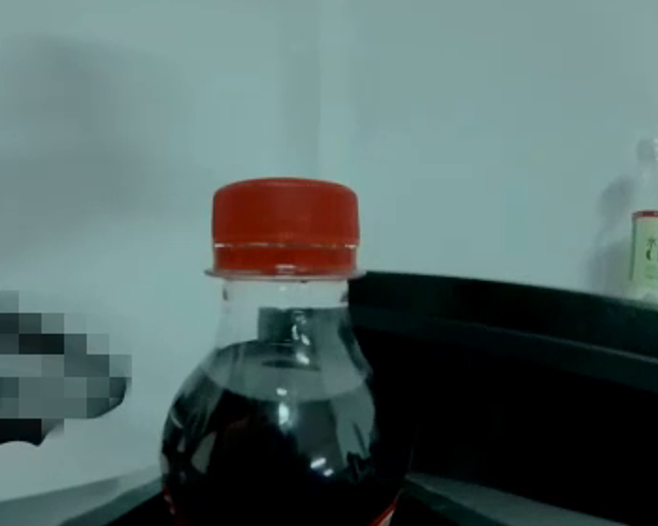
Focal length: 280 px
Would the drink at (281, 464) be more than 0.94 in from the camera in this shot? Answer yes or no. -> yes
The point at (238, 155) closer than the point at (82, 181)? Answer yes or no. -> no
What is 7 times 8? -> 7 times 8 is 56.
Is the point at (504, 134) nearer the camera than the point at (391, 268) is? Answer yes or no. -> yes
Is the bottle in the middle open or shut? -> It is shut, with its cap on.
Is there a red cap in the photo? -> Yes, there is.
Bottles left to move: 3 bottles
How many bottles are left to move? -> There are 3 bottles left to move.
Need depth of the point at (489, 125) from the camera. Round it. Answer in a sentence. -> Along the camera's viewing axis, the point at (489, 125) is 18 in out.
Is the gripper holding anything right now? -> No, the gripper doesn't appear to be holding or touching anything.
